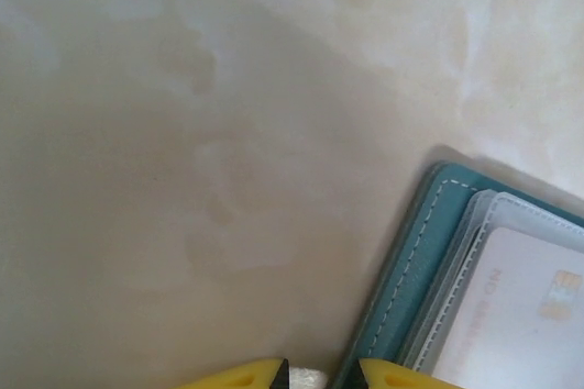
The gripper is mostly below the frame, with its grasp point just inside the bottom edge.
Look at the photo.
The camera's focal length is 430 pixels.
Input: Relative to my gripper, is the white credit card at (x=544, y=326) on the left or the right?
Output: right
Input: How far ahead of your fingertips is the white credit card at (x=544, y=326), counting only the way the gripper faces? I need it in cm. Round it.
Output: 1
